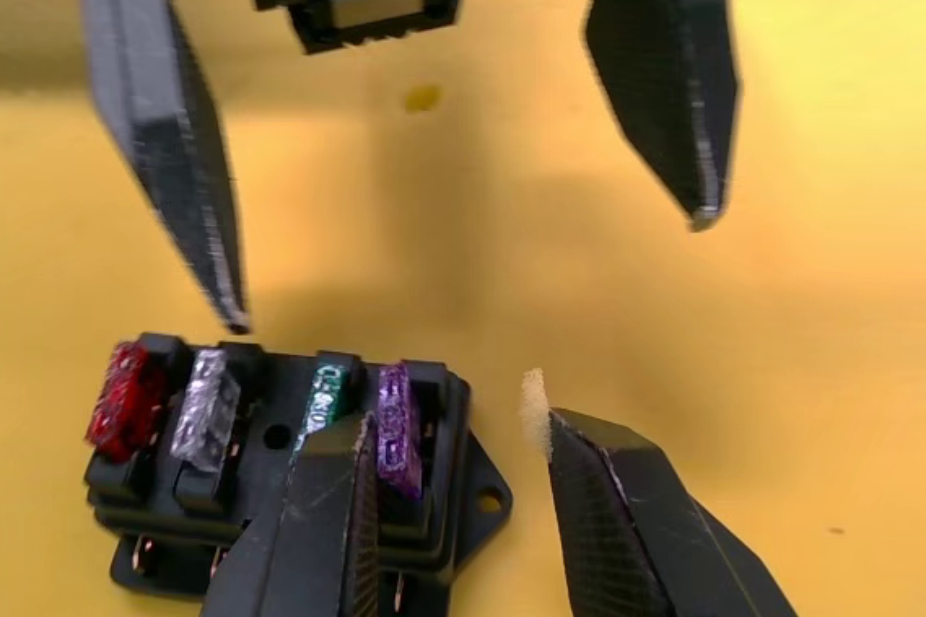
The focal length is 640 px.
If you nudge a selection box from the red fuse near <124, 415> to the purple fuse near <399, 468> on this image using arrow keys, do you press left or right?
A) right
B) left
A) right
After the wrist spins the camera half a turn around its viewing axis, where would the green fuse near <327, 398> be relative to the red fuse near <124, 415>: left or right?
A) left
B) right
A) left
